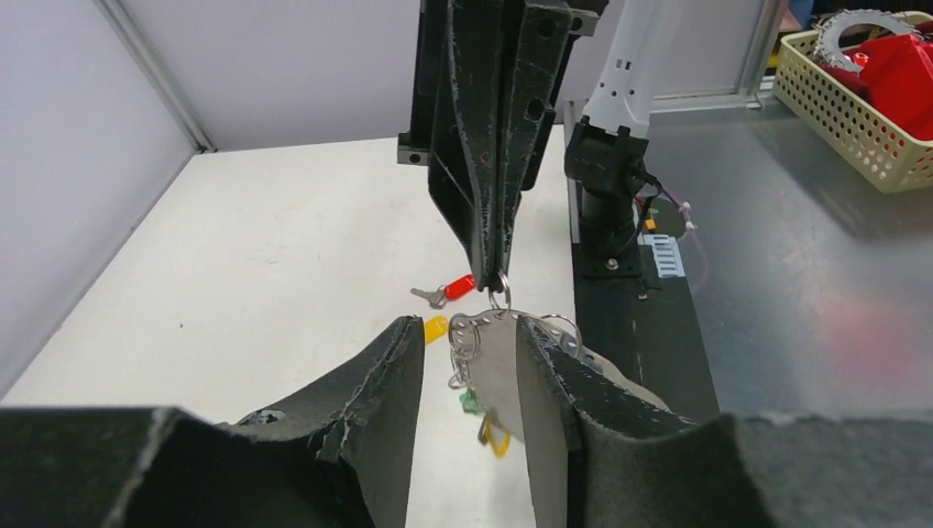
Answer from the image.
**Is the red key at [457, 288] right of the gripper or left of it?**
Left, that's it.

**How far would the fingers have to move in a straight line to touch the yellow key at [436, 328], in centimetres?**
Distance is 38.7 cm.

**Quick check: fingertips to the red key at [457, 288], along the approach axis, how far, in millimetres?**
Close to 262 mm.

